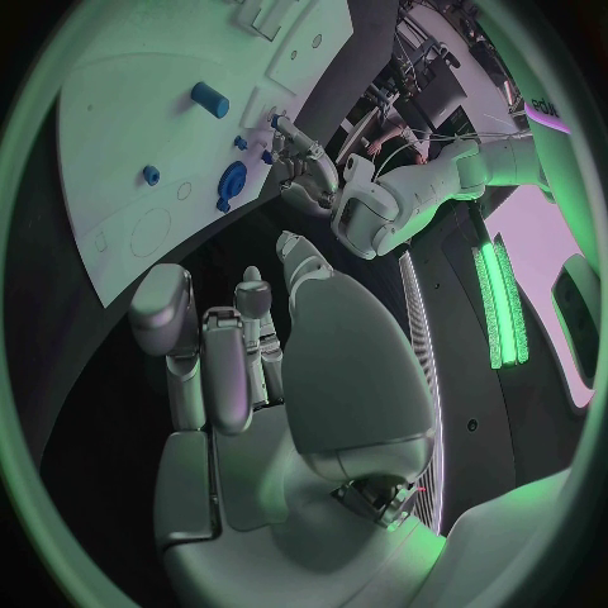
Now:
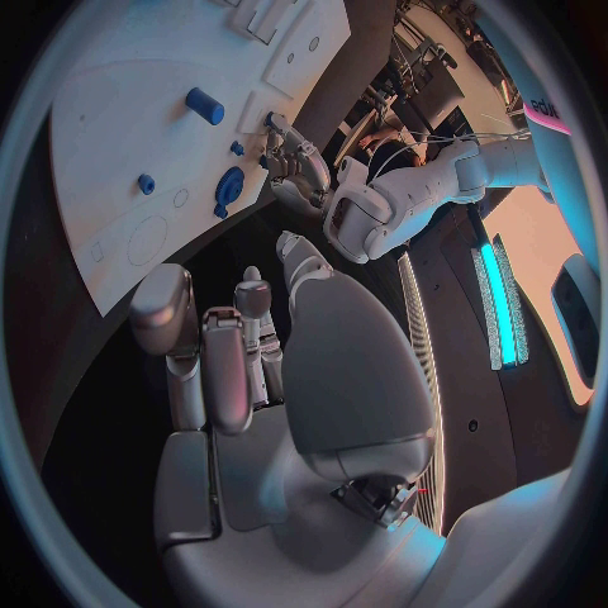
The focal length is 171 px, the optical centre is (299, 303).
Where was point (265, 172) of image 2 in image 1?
[267, 167]
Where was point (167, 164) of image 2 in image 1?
[172, 156]
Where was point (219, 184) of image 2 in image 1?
[222, 178]
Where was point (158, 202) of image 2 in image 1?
[162, 193]
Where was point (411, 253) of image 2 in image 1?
[412, 252]
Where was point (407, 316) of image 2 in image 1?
[407, 314]
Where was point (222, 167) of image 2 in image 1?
[225, 161]
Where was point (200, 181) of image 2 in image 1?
[204, 175]
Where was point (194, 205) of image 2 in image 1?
[197, 199]
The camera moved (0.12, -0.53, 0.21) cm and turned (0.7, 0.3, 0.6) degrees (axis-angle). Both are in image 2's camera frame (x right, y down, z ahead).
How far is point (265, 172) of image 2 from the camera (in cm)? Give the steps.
Same point in image 1: (267, 167)
Lens distortion: too large to triangulate
Depth ≈ 35.1 cm
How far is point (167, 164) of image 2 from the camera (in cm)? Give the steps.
Same point in image 1: (172, 156)
Lens distortion: too large to triangulate
Depth ≈ 12.0 cm
